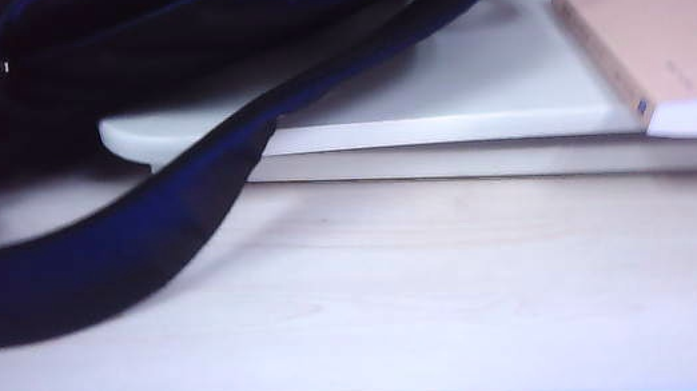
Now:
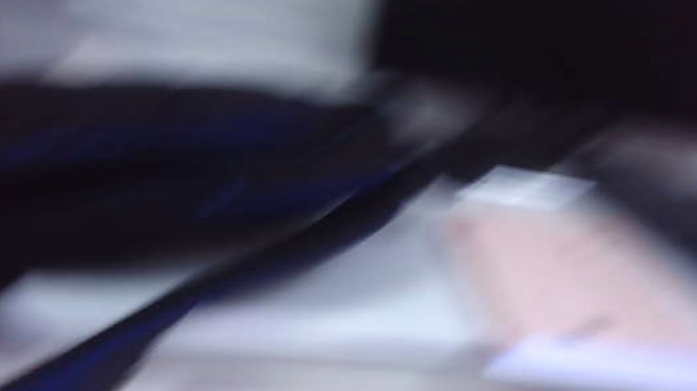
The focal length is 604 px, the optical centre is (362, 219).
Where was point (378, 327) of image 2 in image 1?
[513, 108]
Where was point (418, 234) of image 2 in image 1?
[550, 7]
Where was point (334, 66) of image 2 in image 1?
out of view
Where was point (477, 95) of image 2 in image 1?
out of view
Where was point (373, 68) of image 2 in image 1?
out of view
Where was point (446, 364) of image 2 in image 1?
[596, 142]
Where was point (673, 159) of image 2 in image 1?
out of view
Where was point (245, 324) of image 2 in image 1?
[363, 121]
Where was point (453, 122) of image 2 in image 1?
out of view
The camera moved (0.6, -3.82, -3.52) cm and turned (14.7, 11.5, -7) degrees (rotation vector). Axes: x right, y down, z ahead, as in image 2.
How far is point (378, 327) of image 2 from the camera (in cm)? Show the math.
Same point in image 1: (513, 108)
Lens distortion: small
With the camera's turn undone = (513, 108) rotated by (-14.7, -11.5, 7) degrees = (390, 277)
Parallax in y = 277 − 327 = -50 px
Pixels from centre = 277 − 219 = 58 px
Depth = (focal length × move down − pixels from centre × move ahead) ÷ parallax = (604 × (-3.82) − 58 × (-3.52)) ÷ (-50) = (-2307.28 − (-204.16)) ÷ (-50) = -2103.12 ÷ (-50) = 42.1 cm
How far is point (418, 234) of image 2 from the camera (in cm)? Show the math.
Same point in image 1: (550, 7)
Lens distortion: small
With the camera's turn undone = (550, 7) rotated by (-14.7, -11.5, 7) degrees = (430, 190)
Parallax in y = 190 − 234 = -44 px
Pixels from centre = 190 − 219 = -29 px
Depth = (focal length × move down − pixels from centre × move ahead) ÷ parallax = (604 × (-3.82) − (-29) × (-3.52)) ÷ (-44) = (-2307.28 − 102.08) ÷ (-44) = -2409.36 ÷ (-44) = 54.8 cm
